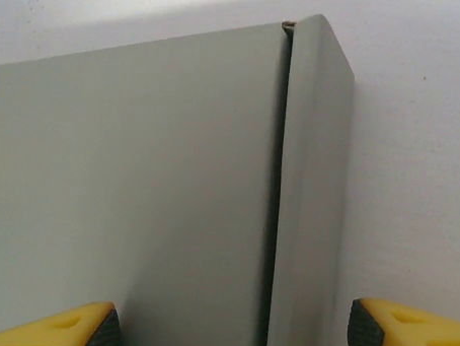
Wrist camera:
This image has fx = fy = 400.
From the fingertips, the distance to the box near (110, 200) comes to 1.7 in.
